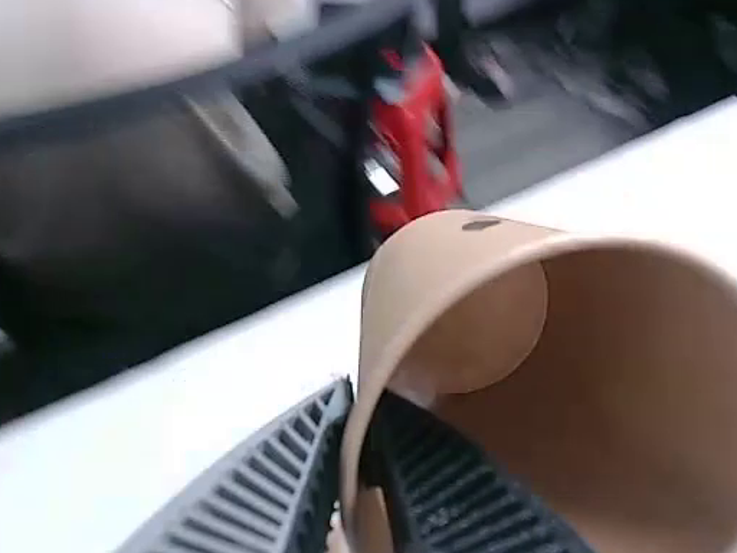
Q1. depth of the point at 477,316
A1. 18.5 centimetres

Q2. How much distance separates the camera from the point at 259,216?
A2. 66.1 centimetres

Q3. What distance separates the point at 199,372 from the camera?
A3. 46.1 centimetres

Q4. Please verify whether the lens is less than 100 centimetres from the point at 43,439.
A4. yep

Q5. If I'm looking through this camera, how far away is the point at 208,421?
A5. 43.6 centimetres

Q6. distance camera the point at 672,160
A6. 54.1 centimetres

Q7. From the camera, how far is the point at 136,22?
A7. 56.8 centimetres

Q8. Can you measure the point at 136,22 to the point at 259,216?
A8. 20.7 centimetres

